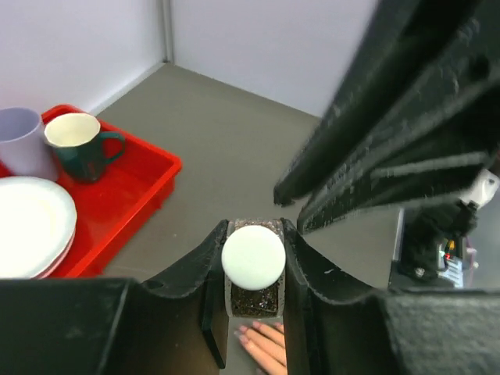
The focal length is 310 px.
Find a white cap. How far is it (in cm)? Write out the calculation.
Pixel: (254, 257)
Opposite edges: (253, 225), (253, 290)
Apparent size = 290 - 225 = 65 px
Real size ~ 2.1 cm
Distance from the camera = focal length * real size / apparent size = 310 * 2.1 / 65 = 10.0 cm
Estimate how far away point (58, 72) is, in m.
0.61
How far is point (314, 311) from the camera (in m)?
0.06
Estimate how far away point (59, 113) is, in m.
0.58
